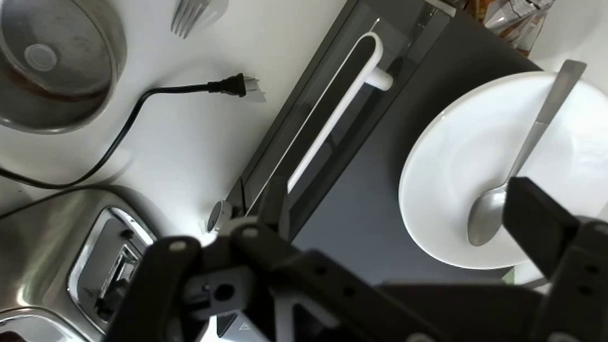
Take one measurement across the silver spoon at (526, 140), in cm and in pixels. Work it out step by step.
Physical size ≈ 15.7 cm
Endpoints: (471, 243), (570, 60)
Size in pixels = √((570 − 471)² + (243 − 60)²) = 208 px
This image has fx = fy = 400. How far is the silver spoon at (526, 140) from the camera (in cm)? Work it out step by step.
Distance from the camera = focal length × physical size ÷ size in pixels = 400 × 15.7 ÷ 208 = 30.2 cm
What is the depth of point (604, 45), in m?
0.520
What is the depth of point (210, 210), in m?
0.579
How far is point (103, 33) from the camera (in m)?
0.365
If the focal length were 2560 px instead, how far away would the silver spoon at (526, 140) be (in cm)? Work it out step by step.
Distance from the camera = focal length × physical size ÷ size in pixels = 2560 × 15.7 ÷ 208 = 193.2 cm
